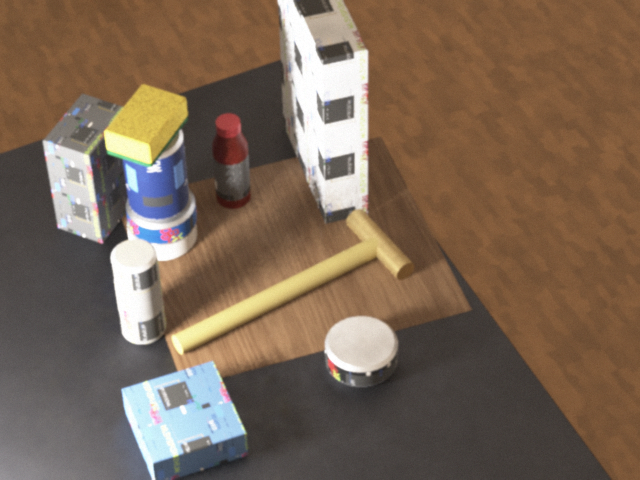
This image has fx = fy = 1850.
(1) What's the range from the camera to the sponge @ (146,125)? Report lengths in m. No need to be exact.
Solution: 2.1 m
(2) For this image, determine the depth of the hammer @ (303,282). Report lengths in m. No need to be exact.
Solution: 2.2 m
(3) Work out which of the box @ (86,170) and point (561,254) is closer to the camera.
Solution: the box @ (86,170)
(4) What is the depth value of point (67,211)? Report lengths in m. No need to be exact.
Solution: 2.3 m
